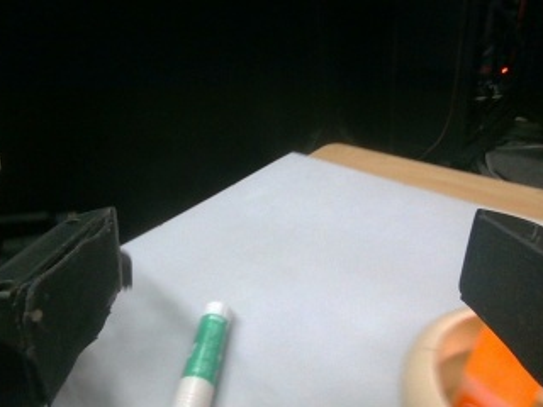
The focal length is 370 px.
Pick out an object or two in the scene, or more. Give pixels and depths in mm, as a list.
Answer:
- holder [440, 360]: 166 mm
- glue stick [202, 351]: 271 mm

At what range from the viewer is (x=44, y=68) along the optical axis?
78.0cm

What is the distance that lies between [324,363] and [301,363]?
0.02 m

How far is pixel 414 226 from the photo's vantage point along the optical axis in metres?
0.40

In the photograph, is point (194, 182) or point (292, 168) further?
point (194, 182)

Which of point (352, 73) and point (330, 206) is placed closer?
point (330, 206)

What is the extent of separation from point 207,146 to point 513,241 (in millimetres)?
1087

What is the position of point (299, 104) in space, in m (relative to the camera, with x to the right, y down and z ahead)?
(0.102, -0.368, 1.373)

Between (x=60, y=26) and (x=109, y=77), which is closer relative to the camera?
(x=60, y=26)

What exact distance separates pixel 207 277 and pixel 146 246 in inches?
4.30

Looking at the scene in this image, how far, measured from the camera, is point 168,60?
3.186 ft

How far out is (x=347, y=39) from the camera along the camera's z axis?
4.504ft

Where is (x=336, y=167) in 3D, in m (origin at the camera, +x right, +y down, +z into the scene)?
(0.094, -0.053, 0.541)

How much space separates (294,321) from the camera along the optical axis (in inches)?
12.43

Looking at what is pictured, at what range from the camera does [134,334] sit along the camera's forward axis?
0.33 metres

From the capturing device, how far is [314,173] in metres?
0.53

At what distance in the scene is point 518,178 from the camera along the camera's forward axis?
1557 mm

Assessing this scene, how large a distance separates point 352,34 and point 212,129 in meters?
0.66
